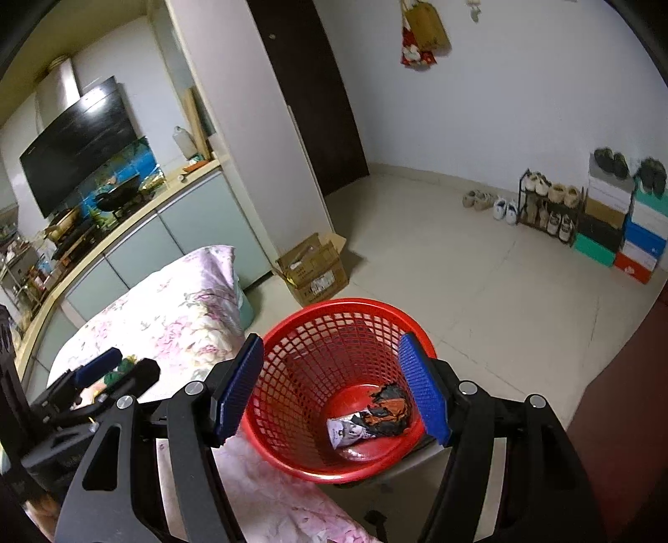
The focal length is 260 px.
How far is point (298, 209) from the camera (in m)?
1.150
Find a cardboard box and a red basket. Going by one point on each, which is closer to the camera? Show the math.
Cardboard box: pixel (312, 270), depth ≈ 113.6 cm
Red basket: pixel (332, 351), depth ≈ 33.6 cm
Depths: 33.6 < 113.6
Answer: red basket
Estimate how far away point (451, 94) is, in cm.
124.3
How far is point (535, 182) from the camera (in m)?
1.007
